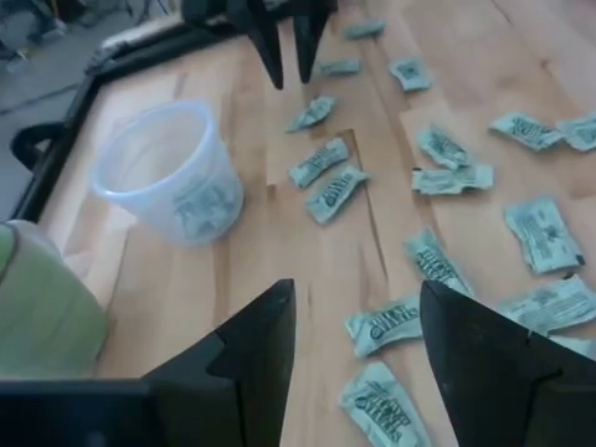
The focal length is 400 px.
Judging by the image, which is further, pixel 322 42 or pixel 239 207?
pixel 322 42

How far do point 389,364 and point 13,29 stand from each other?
4611 millimetres

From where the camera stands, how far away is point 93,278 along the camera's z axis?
370mm

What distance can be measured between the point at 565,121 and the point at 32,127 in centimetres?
58.4

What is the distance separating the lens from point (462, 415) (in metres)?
0.08

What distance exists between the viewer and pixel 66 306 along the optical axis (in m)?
0.28

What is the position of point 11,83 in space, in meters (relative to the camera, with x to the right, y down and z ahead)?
(-2.290, -1.120, 3.359)

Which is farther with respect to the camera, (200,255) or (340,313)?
(200,255)

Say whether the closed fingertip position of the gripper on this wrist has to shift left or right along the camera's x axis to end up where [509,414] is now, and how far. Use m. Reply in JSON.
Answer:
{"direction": "right", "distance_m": 0.017}

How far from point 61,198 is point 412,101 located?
39.9 centimetres

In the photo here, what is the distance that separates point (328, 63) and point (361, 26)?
76mm

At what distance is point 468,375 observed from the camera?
76mm

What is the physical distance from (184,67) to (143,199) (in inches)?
14.38

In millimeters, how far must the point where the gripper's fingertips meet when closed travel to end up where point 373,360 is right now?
149

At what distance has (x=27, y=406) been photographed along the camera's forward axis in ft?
0.12

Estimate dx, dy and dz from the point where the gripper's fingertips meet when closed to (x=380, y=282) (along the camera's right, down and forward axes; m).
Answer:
(0.039, 0.020, 0.162)

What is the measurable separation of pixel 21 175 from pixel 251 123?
2468mm

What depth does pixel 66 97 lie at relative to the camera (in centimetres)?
285.6

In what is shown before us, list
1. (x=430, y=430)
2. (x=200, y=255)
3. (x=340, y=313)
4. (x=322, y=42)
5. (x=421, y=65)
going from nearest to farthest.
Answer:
(x=430, y=430) → (x=340, y=313) → (x=200, y=255) → (x=421, y=65) → (x=322, y=42)

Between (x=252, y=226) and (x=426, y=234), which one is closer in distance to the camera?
(x=426, y=234)

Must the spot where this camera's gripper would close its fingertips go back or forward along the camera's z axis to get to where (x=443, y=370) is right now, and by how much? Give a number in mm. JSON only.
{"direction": "back", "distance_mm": 20}

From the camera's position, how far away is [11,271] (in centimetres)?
24.5

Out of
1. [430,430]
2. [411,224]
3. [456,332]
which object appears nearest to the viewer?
[456,332]

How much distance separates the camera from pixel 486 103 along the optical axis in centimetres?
33.8

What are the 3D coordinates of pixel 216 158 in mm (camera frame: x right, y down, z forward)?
(-60, -48, 304)

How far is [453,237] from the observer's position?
0.890 feet

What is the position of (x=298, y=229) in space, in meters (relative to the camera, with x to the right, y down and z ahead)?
(0.001, 0.005, 0.324)
